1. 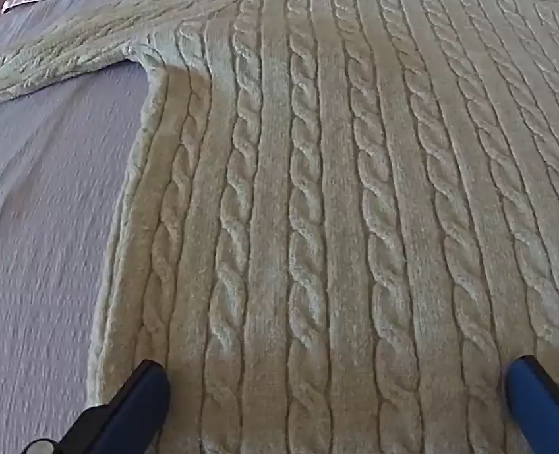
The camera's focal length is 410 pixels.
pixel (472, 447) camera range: 9 centimeters
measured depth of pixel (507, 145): 14 centimeters
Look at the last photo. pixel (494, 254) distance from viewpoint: 11 centimeters
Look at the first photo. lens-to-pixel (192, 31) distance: 20 centimeters
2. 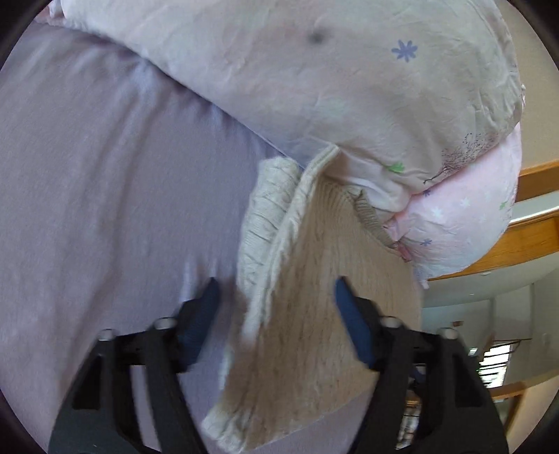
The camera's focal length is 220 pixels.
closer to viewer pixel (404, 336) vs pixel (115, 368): pixel (115, 368)
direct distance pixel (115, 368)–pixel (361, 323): 10 centimeters
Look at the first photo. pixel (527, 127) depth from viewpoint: 15 centimeters
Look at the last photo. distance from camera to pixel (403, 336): 7 centimeters
